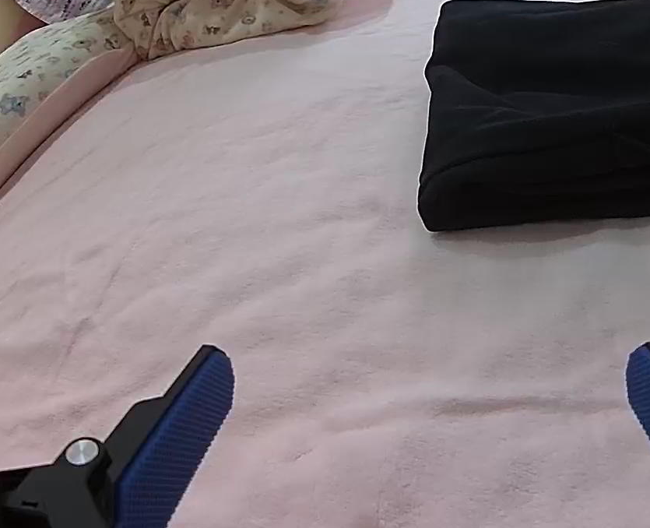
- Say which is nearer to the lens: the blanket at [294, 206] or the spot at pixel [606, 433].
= spot at pixel [606, 433]
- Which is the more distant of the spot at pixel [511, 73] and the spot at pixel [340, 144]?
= spot at pixel [340, 144]
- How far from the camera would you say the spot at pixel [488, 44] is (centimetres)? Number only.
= 32
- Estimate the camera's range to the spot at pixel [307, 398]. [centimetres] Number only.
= 21
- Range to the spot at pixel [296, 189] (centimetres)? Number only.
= 34
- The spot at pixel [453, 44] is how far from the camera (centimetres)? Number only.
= 34
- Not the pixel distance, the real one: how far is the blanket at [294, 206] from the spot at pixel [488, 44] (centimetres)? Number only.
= 19
